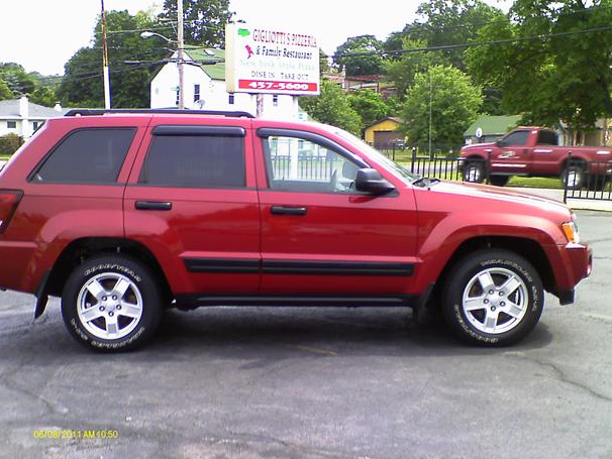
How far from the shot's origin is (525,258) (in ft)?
17.3

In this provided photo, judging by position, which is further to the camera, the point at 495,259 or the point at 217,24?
the point at 217,24

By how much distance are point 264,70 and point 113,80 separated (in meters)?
4.43

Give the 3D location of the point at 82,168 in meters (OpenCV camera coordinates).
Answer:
(-1.76, -0.48, 4.94)

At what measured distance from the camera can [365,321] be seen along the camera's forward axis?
5.90 m

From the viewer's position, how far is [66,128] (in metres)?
5.00

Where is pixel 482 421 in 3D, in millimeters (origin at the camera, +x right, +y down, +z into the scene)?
(1066, 1160, 3805)

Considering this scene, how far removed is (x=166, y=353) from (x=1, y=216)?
1.64 metres

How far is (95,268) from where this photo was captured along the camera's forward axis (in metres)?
4.86

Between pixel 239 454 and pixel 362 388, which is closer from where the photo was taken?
pixel 239 454

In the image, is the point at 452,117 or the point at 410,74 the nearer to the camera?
the point at 452,117

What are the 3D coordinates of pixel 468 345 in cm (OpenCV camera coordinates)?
(132, 95, 512)

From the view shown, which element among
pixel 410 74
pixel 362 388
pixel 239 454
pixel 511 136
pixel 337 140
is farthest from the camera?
pixel 410 74

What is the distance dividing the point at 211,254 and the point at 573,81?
1028 inches

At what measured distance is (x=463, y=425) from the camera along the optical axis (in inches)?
148

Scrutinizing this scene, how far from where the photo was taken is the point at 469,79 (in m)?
57.9

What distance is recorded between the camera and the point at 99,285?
192 inches

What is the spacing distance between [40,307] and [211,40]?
31.7ft

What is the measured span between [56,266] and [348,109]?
40083 mm

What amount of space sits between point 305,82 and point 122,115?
51.0 feet

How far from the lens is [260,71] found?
18.9 m

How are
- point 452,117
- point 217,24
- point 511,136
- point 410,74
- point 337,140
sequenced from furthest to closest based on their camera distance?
point 410,74 → point 452,117 → point 511,136 → point 217,24 → point 337,140

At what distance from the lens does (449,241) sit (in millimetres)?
4934
